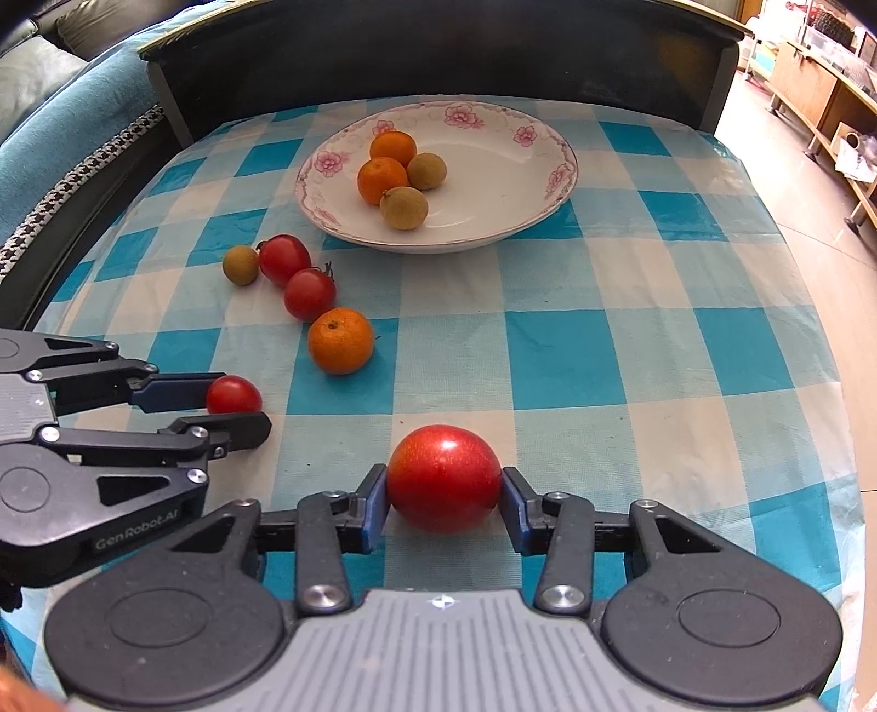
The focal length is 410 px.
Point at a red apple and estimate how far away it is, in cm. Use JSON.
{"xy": [443, 478], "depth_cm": 11.9}
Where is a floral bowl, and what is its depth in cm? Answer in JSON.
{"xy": [540, 165], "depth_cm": 24.7}
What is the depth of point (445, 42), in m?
0.284
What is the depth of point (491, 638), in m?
0.048
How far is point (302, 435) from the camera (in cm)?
18.8
